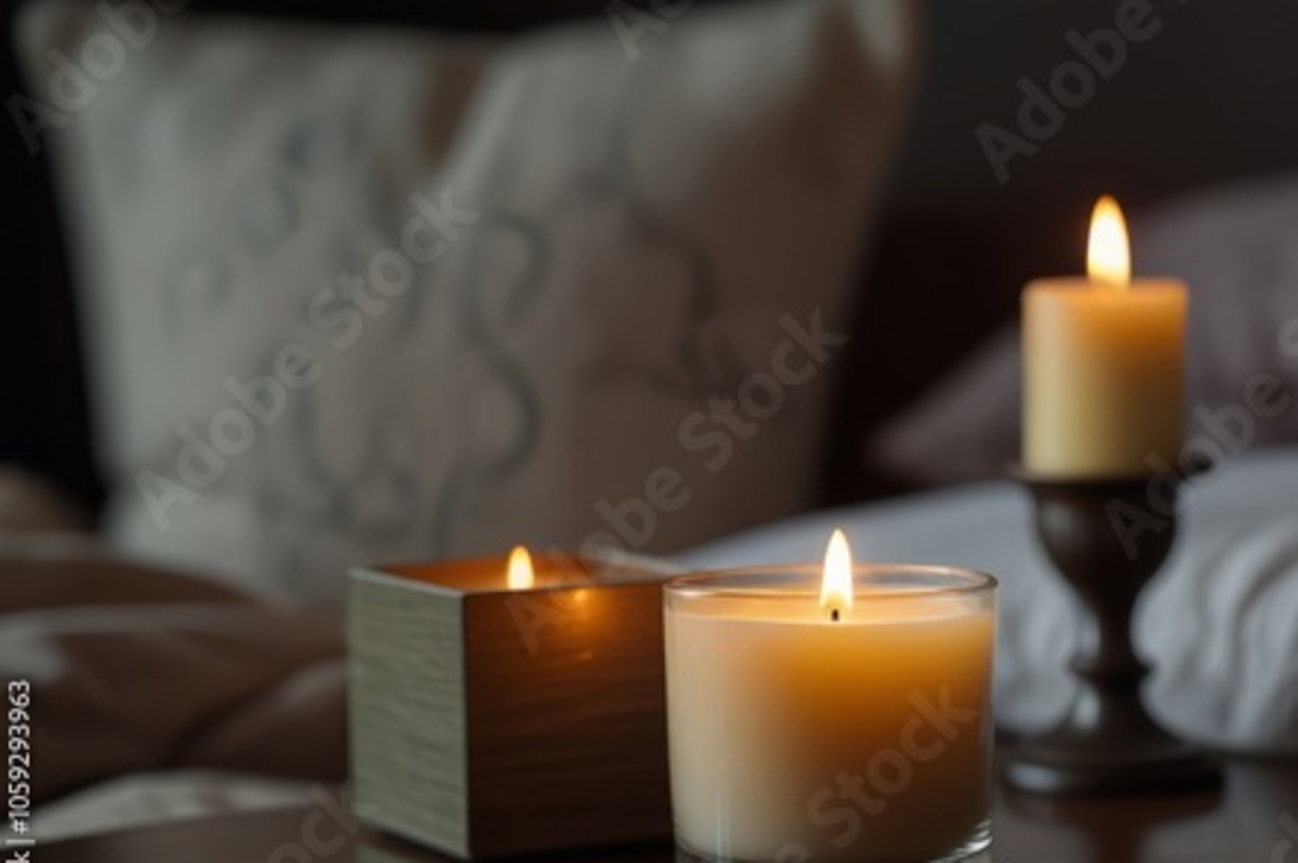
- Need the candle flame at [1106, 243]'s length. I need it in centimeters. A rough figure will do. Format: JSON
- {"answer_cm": 3}
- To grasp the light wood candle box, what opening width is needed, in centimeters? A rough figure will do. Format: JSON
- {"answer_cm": 9}
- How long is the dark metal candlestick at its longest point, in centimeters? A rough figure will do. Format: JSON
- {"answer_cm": 10}
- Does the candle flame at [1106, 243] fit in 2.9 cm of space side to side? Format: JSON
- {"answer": true}
